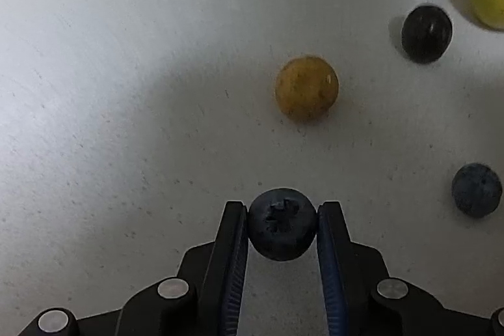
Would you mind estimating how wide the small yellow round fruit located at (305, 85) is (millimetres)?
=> 27 mm
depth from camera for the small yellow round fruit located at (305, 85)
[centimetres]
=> 16.1 cm
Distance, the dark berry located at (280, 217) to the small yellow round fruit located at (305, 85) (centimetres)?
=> 6.3 cm
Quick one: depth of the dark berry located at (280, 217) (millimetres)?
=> 114 mm
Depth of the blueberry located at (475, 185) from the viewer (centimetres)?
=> 14.4 cm
